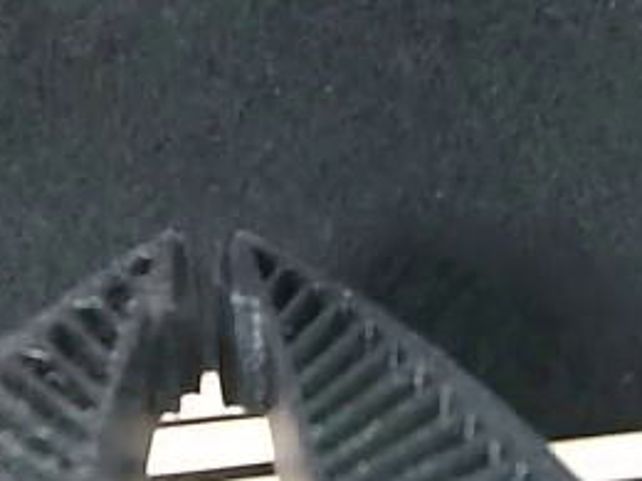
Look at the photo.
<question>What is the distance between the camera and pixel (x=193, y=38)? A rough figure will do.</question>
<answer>Around 0.16 meters.</answer>
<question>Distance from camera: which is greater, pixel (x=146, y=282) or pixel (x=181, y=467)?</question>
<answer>Looks like pixel (x=181, y=467).</answer>
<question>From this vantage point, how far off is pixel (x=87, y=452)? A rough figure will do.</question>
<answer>That's 0.10 meters.</answer>
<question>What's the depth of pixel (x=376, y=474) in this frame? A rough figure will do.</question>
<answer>Its depth is about 0.10 meters.</answer>
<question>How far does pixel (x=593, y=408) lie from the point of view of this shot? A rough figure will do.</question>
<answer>The camera is 0.16 meters from pixel (x=593, y=408).</answer>
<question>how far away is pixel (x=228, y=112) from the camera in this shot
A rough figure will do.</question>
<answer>0.16 meters, roughly.</answer>
